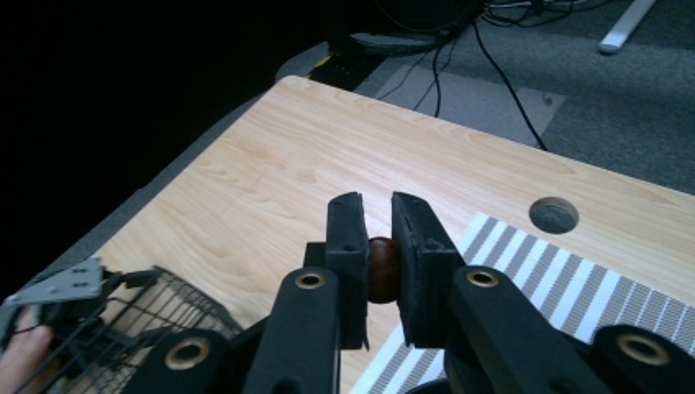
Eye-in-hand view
- Depth to the point at (666, 250), please. (in centimetres) No need to be exact. Reply in plain English.
- Around 35 cm.
- Which lies at a shorter distance from the camera: the point at (692, 160) or the point at (554, 97)? Reply in plain English.
- The point at (692, 160) is closest.
- Which is the far one, the point at (310, 73) or the point at (151, 206)? Reply in plain English.
- I think the point at (310, 73).
- How do the point at (594, 28) and the point at (233, 276) compare, which is closer to the camera? Reply in plain English.
- The point at (233, 276) is nearer.
- Length of the straight line joining the point at (666, 250) and the point at (692, 160) (centimetres)? No need to be exact. Reply in plain English.
- 101 cm or so.
- what's the real distance the point at (151, 206) to the point at (594, 28)
(in centimetres) No need to be exact. Reply in plain English.
- roughly 178 cm
